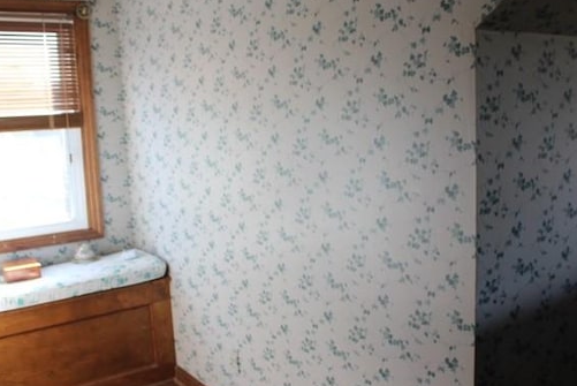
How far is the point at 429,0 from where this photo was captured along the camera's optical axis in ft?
5.27

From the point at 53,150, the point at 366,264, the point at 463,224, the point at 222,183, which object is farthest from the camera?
the point at 53,150

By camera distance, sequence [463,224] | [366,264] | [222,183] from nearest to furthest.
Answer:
[463,224], [366,264], [222,183]

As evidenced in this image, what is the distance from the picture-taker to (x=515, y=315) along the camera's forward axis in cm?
170

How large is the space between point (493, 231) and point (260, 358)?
130 centimetres

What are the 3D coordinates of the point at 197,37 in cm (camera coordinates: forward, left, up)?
(269, 40, 69)

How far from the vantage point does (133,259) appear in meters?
3.23

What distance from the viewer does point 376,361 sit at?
6.36ft

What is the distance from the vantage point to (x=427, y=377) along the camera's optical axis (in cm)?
176

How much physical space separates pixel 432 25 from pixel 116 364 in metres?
2.37

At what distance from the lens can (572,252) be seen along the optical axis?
6.10 ft

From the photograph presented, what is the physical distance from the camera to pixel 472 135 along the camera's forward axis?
5.05 ft

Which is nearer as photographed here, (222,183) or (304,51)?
(304,51)

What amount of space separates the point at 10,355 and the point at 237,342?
3.49 feet

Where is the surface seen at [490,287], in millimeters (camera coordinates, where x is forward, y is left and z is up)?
(1618, -542, -254)

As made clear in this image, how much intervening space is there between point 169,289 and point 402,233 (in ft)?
5.78

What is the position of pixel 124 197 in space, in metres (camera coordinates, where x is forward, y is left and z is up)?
(3.50, 0.94, -0.03)

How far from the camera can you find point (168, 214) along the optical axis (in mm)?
3136

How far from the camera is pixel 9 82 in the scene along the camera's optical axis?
10.2 ft

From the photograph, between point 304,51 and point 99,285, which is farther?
point 99,285

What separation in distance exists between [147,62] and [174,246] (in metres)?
0.96

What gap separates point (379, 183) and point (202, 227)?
1230 millimetres

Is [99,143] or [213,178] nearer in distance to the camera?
[213,178]
